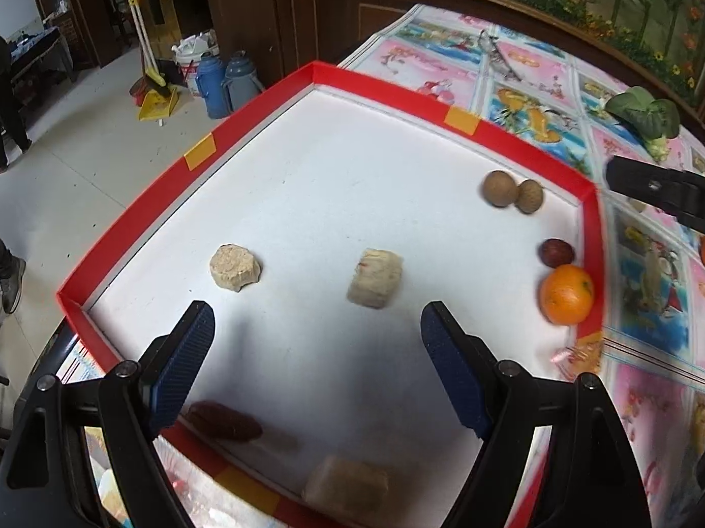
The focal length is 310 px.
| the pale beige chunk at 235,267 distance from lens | 6 inches. |
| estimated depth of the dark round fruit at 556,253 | 6 inches. |
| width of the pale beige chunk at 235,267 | 1 inch. |
